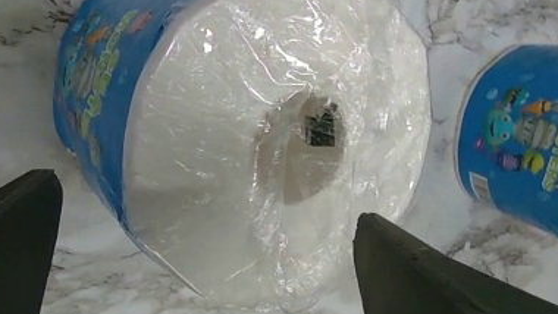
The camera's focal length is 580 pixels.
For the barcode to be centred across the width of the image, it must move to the left.
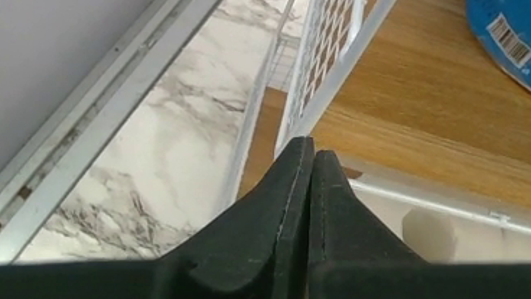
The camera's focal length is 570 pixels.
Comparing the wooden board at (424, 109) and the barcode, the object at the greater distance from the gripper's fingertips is the barcode.
